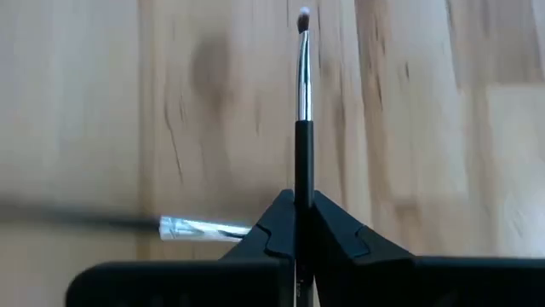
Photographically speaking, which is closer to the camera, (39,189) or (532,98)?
(39,189)

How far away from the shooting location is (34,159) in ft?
0.35

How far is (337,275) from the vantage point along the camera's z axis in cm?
6.7

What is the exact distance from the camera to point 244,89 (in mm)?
116

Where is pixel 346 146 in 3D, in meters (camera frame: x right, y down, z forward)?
(0.029, -0.003, 0.116)

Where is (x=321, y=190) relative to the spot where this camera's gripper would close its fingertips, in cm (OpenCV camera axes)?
(0.7, -0.4, 0.4)

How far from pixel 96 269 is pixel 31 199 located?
0.10 meters

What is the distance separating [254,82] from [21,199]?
0.10 meters

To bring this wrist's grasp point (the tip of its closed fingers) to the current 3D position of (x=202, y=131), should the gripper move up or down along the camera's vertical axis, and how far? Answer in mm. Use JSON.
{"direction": "up", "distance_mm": 28}

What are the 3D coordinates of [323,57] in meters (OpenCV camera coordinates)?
(0.020, -0.042, 0.121)

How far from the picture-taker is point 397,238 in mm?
112

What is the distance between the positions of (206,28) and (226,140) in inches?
1.98

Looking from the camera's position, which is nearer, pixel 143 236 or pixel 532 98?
pixel 143 236

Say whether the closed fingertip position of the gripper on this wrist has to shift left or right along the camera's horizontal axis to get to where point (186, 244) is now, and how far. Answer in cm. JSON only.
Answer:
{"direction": "left", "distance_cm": 4.6}

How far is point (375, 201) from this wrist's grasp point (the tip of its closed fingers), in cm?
3.0

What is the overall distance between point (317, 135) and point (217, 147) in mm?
41

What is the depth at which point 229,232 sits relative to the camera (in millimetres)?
108

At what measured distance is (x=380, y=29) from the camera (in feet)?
0.41

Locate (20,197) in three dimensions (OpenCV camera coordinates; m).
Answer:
(-0.098, 0.017, 0.104)

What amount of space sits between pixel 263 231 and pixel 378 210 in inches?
2.45

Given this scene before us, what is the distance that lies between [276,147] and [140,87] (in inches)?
2.42

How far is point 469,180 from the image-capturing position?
0.12 m

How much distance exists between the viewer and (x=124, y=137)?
4.34 inches

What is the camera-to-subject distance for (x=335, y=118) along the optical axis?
4.62 inches
